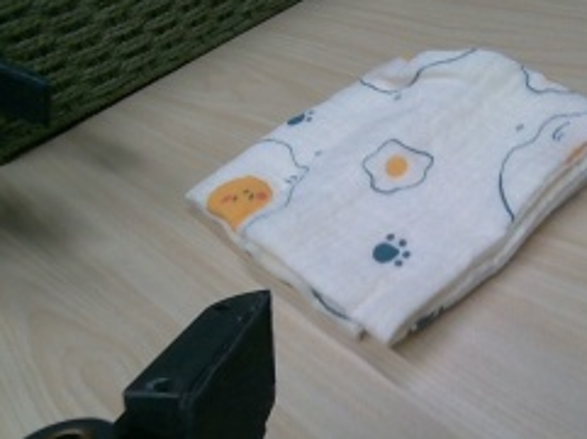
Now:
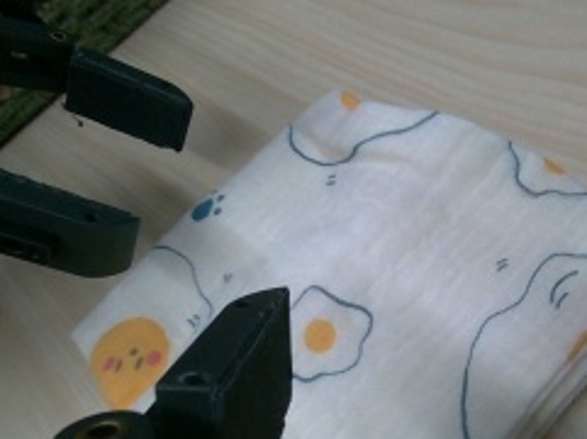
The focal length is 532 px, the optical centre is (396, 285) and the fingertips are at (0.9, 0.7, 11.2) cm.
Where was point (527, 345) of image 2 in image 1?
[539, 156]
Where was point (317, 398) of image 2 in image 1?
[396, 200]
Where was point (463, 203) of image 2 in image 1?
[492, 99]
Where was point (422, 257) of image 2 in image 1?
[466, 126]
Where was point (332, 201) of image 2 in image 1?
[399, 106]
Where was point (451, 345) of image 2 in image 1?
[488, 164]
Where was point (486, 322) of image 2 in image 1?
[511, 151]
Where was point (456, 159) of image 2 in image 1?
[488, 74]
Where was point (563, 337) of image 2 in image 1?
[562, 150]
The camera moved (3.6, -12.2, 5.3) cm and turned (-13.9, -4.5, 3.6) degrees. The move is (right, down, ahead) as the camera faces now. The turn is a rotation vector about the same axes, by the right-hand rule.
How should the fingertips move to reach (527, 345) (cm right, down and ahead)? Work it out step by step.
Same point in image 1: (539, 156)
Lens distortion: small
Corrected for the turn = (539, 156) rotated by (13.9, 4.5, -3.6) degrees = (588, -10)
Disparity in y = -10 - 345 = -355 px
Pixels from centre = -10 - 285 = -295 px
Depth = (focal length * move down - pixels from centre * move ahead) / disparity = (532 * (-12.2) - (-295) * 5.3) / (-355) = (-6490.4 - (-1563.5)) / (-355) = -4926.9 / (-355) = 13.9 cm
Right of the camera = (x - centre x) * depth / focal length = (527 - 396) * 13.9 / 532 = 3.4 cm
Down from the camera = (y - centre y) * depth / focal length = (345 - 285) * 13.9 / 532 = 1.6 cm
Offset = (right, down, depth) - fingertips = (3.4, 1.6, 13.9) - (0.9, 0.7, 11.2) = (2.5, 0.9, 2.7) cm
Between the fingers? no
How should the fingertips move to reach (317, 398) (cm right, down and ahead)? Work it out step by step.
Same point in image 1: (396, 200)
Lens distortion: small
Corrected for the turn = (396, 200) rotated by (13.9, 4.5, -3.6) degrees = (430, 58)
Disparity in y = 58 - 398 = -340 px
Pixels from centre = 58 - 285 = -227 px
Depth = (focal length * move down - pixels from centre * move ahead) / disparity = (532 * (-12.2) - (-227) * 5.3) / (-340) = (-6490.4 - (-1203.1)) / (-340) = -5287.3 / (-340) = 15.6 cm
Right of the camera = (x - centre x) * depth / focal length = (317 - 396) * 15.6 / 532 = -2.3 cm
Down from the camera = (y - centre y) * depth / focal length = (398 - 285) * 15.6 / 532 = 3.3 cm
Offset = (right, down, depth) - fingertips = (-2.3, 3.3, 15.6) - (0.9, 0.7, 11.2) = (-3.2, 2.6, 4.4) cm
Between the fingers? no
